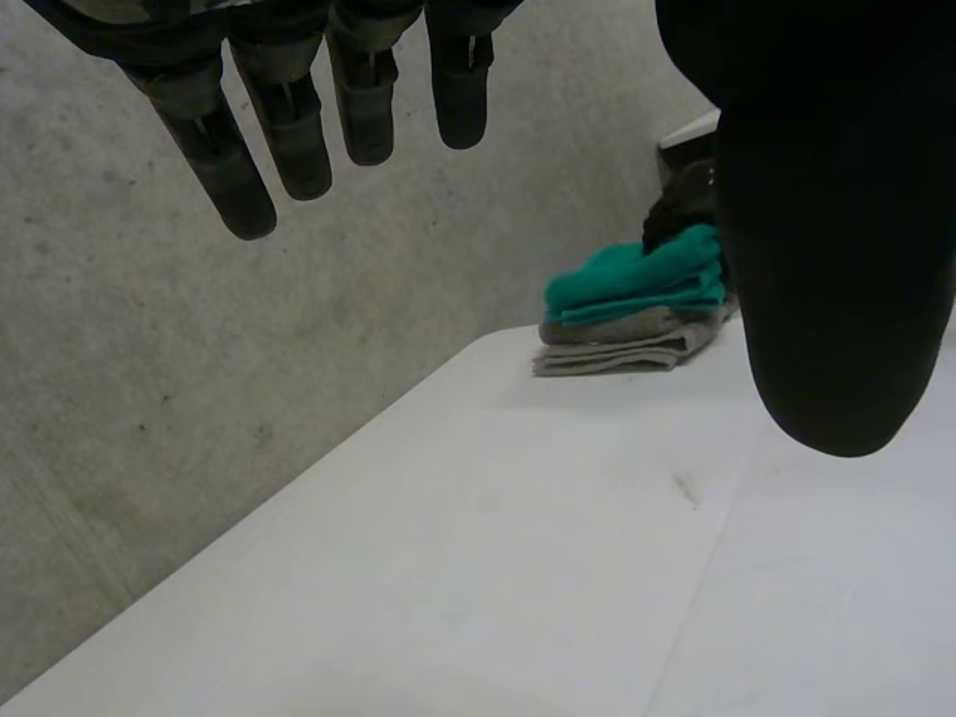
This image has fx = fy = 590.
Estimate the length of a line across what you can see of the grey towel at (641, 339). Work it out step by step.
Actual span ≈ 20.3 cm
Edges: (547, 345), (715, 335)
Span in pixels = √((715 − 547)² + (345 − 335)²) = 168 px
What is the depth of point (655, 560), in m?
0.365
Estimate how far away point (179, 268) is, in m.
0.665
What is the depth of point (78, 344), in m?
0.585
